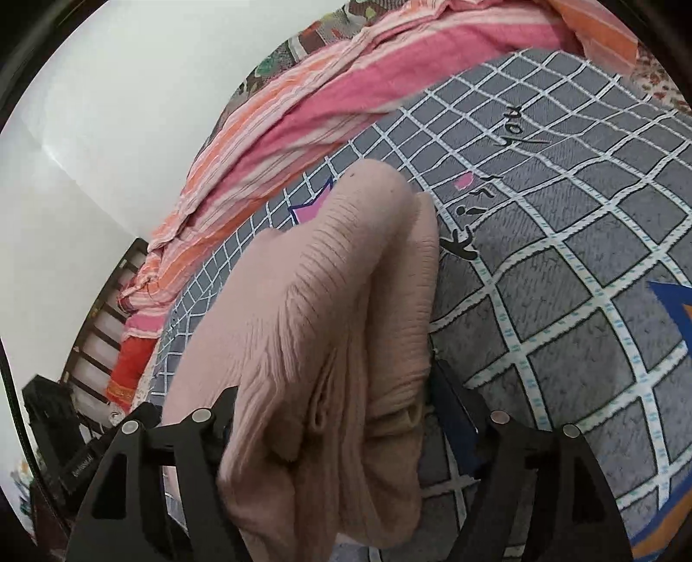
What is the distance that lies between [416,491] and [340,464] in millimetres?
34

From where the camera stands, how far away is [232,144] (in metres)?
0.396

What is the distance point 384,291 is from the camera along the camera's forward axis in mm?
112

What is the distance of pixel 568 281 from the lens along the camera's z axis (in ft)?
0.263

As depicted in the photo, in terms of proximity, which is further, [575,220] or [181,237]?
[181,237]

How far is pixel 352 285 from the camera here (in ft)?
0.319

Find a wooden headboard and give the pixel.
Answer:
[100, 311]

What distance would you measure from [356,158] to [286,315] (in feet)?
0.980

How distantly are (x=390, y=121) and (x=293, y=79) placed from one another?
0.698ft

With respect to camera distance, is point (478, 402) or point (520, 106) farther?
point (520, 106)

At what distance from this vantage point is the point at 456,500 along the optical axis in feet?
0.232

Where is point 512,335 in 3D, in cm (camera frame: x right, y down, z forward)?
(6.1, 1.5, 8.8)

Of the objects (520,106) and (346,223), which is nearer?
(346,223)

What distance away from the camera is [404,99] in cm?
28.8

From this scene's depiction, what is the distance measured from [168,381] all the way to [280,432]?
455 mm

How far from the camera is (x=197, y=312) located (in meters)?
0.456

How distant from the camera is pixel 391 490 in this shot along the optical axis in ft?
0.264

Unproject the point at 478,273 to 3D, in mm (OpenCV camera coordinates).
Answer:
(60, -10, 116)
